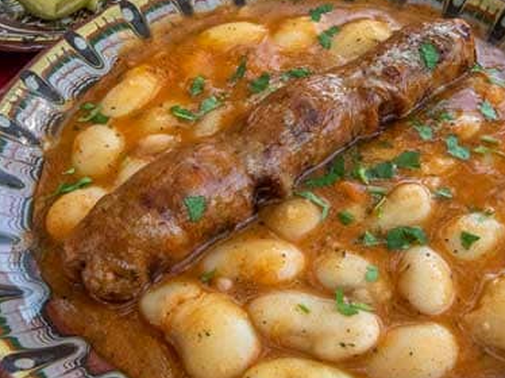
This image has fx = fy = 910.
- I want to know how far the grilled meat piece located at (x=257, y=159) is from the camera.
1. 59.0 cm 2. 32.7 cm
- 2. 32.7 cm
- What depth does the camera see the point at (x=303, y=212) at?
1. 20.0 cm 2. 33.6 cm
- 2. 33.6 cm
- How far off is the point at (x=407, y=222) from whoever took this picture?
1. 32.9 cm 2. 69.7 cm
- 1. 32.9 cm
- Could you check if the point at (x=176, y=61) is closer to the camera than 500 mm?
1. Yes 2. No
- 1. Yes
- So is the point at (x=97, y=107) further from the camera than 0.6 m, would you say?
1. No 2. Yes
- 1. No
